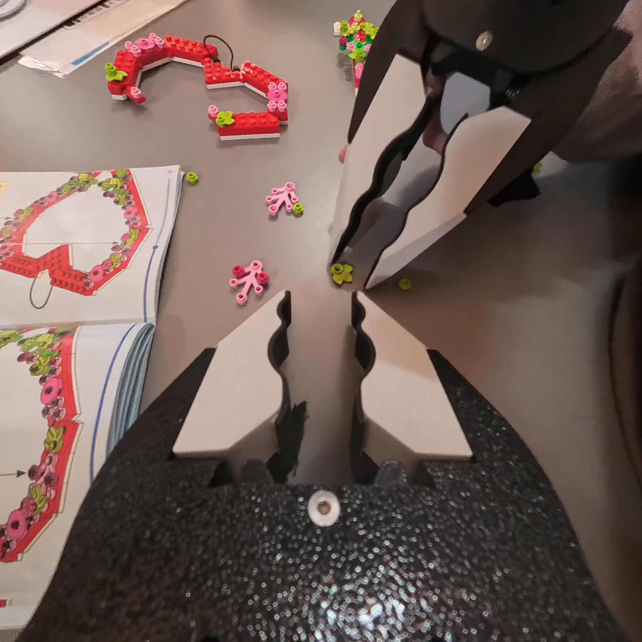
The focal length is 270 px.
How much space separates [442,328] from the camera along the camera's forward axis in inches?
6.46

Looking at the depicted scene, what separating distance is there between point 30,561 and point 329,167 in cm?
27.1

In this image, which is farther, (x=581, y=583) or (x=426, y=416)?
(x=426, y=416)

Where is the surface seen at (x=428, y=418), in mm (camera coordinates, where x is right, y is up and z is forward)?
(28, -25, 70)

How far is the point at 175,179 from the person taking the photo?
193mm

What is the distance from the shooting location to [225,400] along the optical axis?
0.246 ft

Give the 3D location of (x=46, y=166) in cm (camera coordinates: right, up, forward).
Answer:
(-20.4, 11.4, 20.0)

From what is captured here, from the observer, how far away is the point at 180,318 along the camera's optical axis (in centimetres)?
16.0

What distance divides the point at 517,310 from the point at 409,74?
0.14 metres

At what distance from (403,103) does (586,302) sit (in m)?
0.17

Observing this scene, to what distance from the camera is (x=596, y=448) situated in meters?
0.14

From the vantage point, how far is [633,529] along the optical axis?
0.419ft

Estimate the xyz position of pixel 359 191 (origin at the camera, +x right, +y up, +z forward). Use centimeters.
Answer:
(2.1, 7.1, 14.7)

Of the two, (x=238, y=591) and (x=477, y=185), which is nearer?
(x=238, y=591)

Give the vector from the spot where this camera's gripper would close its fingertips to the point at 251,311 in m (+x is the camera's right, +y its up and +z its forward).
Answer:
(-0.042, -0.009, 0.011)

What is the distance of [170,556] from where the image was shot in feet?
0.14

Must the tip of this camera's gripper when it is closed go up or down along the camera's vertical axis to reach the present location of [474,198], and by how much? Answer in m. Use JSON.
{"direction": "up", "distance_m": 0.042}

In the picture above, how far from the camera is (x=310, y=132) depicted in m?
0.23

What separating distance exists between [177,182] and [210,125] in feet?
0.23

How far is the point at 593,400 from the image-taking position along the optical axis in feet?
0.49

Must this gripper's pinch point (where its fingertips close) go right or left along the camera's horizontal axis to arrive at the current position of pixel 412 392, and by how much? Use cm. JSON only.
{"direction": "right", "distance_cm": 2.6}

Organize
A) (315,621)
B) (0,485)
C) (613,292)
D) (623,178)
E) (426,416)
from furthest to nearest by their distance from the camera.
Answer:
(623,178)
(613,292)
(0,485)
(426,416)
(315,621)

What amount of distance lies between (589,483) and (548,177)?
0.718 ft

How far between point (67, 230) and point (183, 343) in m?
0.11

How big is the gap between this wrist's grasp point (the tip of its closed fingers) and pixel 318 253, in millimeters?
42

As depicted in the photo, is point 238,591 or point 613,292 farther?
point 613,292

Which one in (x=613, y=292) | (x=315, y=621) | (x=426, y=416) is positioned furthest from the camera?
(x=613, y=292)
